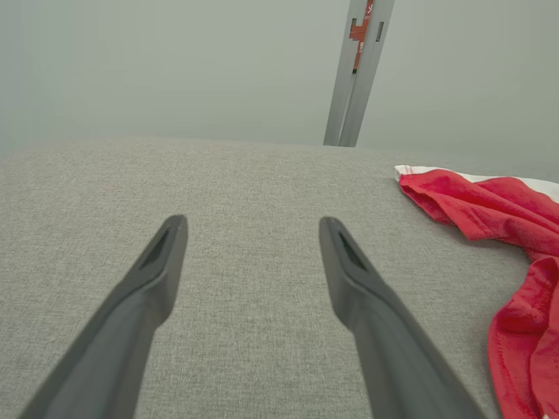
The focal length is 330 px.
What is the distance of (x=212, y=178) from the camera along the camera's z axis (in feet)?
1.118

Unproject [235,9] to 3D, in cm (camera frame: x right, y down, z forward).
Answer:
(-8.2, -37.7, 60.8)

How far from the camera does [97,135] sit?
2.375 feet

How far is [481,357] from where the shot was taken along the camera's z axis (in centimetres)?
20.9

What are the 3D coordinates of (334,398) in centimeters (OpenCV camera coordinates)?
(2.9, 10.2, 18.0)

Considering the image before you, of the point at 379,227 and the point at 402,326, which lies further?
the point at 379,227

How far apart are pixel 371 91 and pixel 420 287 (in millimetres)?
568

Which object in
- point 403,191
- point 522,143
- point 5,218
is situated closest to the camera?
point 5,218

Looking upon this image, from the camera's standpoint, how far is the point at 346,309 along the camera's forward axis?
0.085 m

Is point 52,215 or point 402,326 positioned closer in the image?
point 402,326

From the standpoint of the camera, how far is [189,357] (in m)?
0.185

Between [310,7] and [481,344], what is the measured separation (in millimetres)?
615

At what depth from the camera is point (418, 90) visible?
2.375ft

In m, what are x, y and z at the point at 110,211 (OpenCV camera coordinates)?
(-0.151, 0.002, 0.279)

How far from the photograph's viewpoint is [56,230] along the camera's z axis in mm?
253

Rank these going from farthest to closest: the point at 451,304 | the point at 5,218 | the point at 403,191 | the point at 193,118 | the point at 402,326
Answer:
the point at 193,118, the point at 403,191, the point at 5,218, the point at 451,304, the point at 402,326

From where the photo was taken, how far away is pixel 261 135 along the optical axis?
756mm

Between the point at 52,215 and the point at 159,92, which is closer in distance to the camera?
the point at 52,215

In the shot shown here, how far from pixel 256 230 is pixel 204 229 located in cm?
4.4

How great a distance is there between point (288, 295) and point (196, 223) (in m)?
0.103

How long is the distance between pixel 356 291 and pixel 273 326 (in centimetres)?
13.9

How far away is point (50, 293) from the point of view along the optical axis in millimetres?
204

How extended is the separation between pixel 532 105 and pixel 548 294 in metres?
0.710
